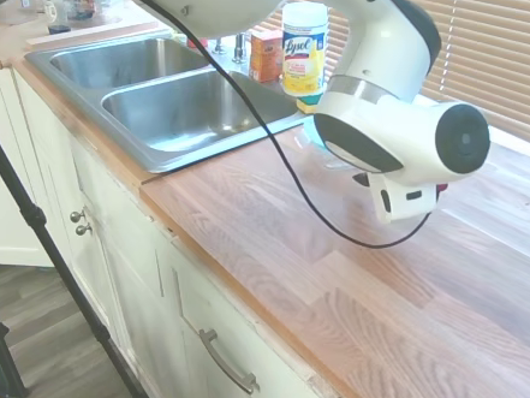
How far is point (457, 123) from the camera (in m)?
0.46
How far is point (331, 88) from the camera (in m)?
0.51
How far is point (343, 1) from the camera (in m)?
0.47
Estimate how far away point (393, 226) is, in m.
0.63
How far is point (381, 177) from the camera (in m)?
0.60
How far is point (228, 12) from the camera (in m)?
0.35
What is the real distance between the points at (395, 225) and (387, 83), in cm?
22.4
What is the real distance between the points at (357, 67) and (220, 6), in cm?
19.7
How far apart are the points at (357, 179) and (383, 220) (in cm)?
12.4
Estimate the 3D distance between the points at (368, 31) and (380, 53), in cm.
3.0
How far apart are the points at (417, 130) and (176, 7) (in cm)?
25.3
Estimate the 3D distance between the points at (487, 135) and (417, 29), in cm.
13.0
